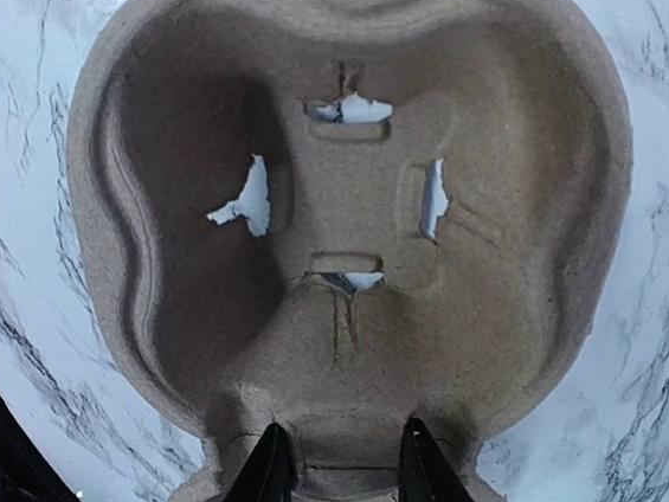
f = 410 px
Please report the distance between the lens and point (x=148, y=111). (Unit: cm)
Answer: 7.3 cm.
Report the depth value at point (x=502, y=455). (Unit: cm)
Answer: 14.2 cm.
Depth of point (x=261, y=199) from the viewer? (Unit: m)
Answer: 0.106 m.
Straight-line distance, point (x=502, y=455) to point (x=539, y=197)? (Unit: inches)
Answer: 4.5 in.
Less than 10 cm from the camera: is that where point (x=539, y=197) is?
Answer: Yes.
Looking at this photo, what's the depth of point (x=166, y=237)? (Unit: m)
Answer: 0.082 m.
